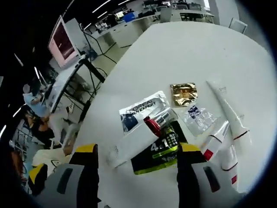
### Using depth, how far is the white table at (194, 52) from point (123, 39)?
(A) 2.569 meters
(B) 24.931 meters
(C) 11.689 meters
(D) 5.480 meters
(A)

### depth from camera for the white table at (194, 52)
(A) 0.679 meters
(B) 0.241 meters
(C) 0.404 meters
(B)

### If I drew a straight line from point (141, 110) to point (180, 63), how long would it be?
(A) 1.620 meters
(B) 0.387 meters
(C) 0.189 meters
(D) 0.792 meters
(C)

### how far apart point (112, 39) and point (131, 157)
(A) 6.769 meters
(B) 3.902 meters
(B)

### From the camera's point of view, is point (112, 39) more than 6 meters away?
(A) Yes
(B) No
(B)

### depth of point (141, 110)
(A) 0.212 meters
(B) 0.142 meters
(A)

